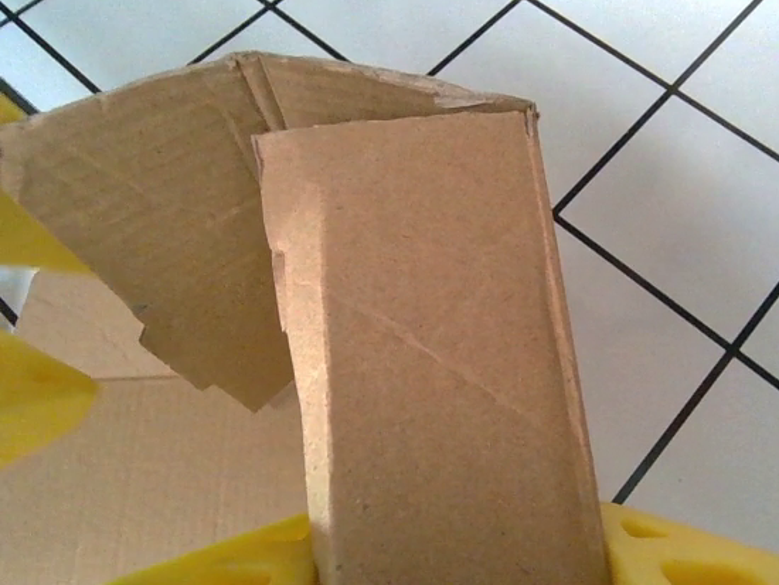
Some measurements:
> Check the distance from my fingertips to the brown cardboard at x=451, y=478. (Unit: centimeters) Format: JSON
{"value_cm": 2.5}
